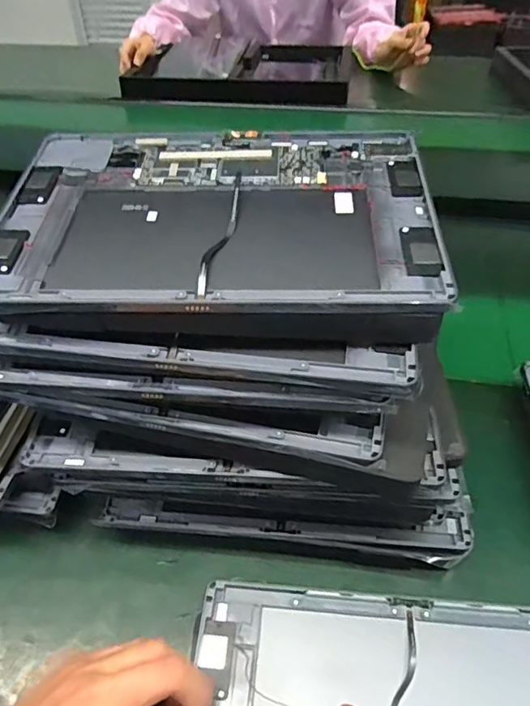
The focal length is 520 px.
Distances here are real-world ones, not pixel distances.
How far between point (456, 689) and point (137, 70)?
3.504 feet

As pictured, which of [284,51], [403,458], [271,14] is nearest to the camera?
[403,458]

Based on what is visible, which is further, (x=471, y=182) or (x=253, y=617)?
(x=471, y=182)

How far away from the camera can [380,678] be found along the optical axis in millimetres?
301

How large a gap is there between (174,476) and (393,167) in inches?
9.27

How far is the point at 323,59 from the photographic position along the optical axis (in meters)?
1.082

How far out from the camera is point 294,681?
0.304 metres

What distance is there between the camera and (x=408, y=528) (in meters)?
0.359

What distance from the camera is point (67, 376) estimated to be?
28.7 centimetres

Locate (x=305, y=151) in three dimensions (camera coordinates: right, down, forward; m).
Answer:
(0.027, -0.134, 0.345)

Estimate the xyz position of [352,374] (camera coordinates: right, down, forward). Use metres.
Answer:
(0.045, 0.011, 0.266)

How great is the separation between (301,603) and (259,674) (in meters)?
0.046

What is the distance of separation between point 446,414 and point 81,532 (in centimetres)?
27.4

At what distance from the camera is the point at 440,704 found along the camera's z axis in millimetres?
293

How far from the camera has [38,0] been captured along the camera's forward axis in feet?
7.230

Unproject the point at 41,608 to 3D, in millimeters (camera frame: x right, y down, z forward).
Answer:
(-154, 177, 359)

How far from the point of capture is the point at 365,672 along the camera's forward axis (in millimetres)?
304

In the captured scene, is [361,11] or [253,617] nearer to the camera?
[253,617]

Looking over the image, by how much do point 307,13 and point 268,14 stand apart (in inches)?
3.56

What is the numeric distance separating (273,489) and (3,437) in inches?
7.78

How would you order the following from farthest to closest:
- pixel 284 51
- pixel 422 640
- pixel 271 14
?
1. pixel 271 14
2. pixel 284 51
3. pixel 422 640

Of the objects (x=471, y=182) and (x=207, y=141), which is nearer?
(x=207, y=141)

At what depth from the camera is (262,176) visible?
0.328 m
